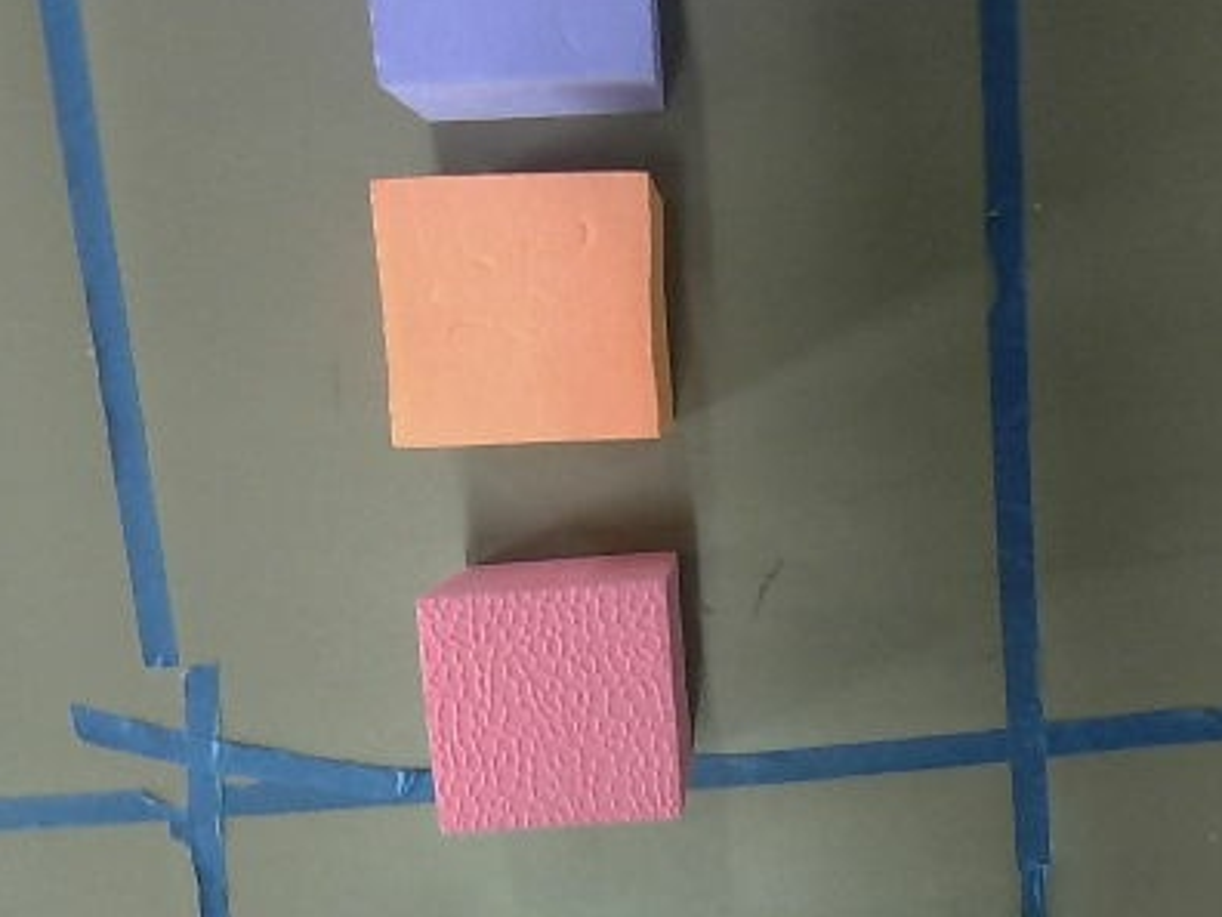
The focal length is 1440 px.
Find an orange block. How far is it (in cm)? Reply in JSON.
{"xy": [519, 282], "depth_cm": 32.1}
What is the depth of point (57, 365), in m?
0.384
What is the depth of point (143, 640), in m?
0.400
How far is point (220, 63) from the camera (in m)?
0.367
